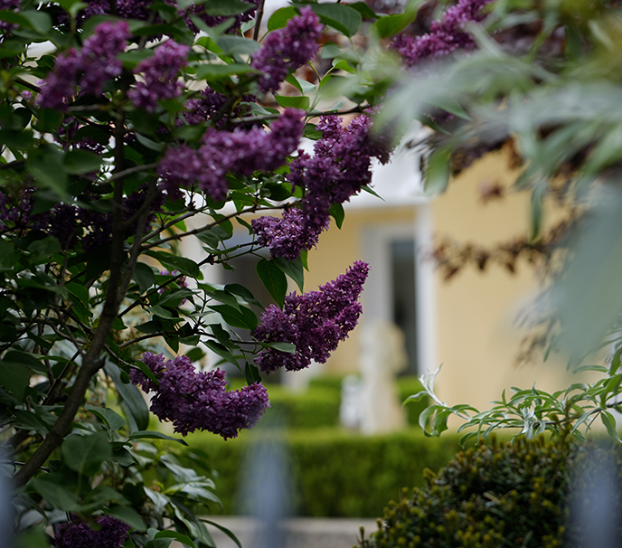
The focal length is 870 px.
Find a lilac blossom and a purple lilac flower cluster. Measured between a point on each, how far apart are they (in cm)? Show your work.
Lilac blossom: at (231, 155), depth: about 101.5 cm
Purple lilac flower cluster: at (323, 184), depth: about 106.1 cm
Difference across the image: about 11.1 cm
Depth difference = 106.1 - 101.5 = 4.6 cm
Straight-line distance = sqrt(difference across the image^2 + depth difference^2) = sqrt(11.1^2 + 4.6^2) = 12.0 cm
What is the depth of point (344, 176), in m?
1.06
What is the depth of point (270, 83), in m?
1.03
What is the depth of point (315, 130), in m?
1.13
